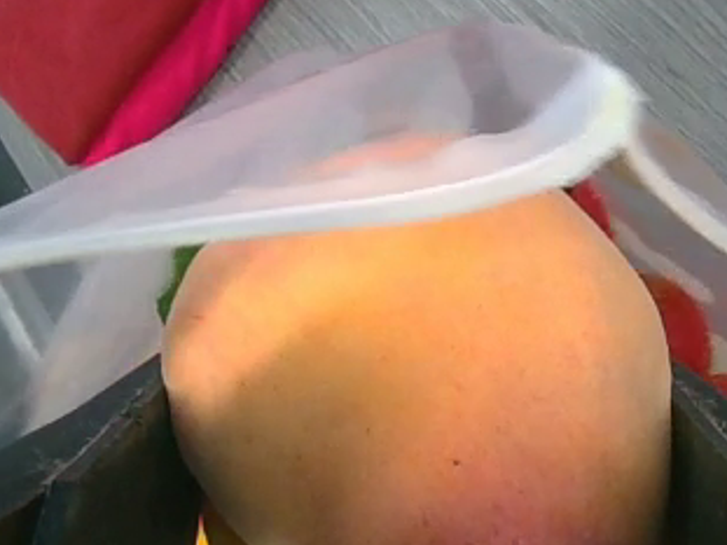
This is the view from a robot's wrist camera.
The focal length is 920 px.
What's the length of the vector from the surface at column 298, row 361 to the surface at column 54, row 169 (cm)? 39 centimeters
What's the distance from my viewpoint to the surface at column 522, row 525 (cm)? 10 centimeters
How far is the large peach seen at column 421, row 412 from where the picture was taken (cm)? 10 centimeters
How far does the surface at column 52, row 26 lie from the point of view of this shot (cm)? 43 centimeters
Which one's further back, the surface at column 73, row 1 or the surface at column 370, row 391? the surface at column 73, row 1
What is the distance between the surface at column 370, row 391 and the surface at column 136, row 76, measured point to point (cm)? 34 centimeters
